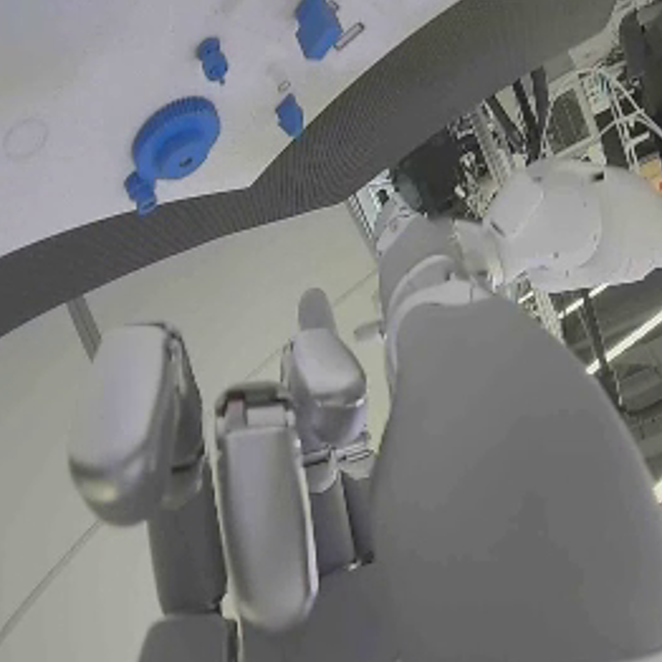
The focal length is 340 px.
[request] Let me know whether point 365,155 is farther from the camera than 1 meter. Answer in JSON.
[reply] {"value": false}
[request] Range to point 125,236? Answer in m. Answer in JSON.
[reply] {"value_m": 0.307}
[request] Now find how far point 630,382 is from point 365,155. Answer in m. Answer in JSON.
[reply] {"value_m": 4.127}
